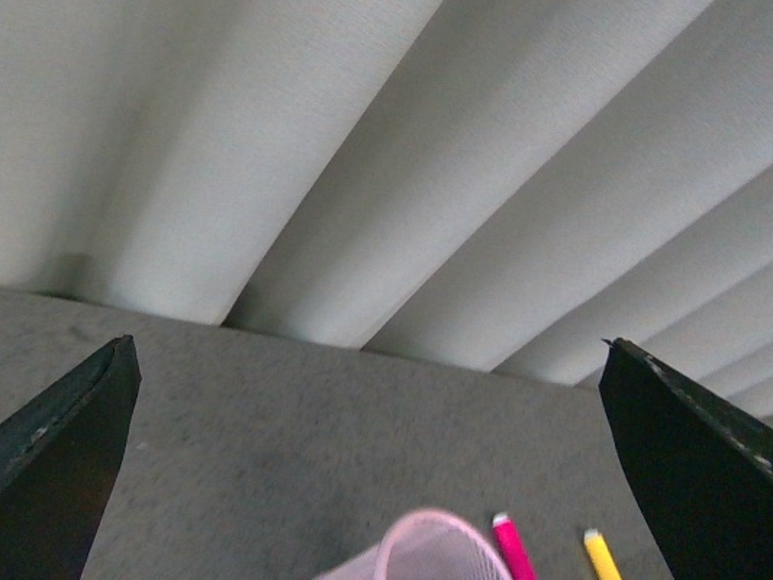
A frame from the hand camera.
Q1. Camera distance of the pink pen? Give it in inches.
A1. 17.3 inches

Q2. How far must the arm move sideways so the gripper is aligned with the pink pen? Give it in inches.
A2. Right 5.5 inches

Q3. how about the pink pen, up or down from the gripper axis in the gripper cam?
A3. Down

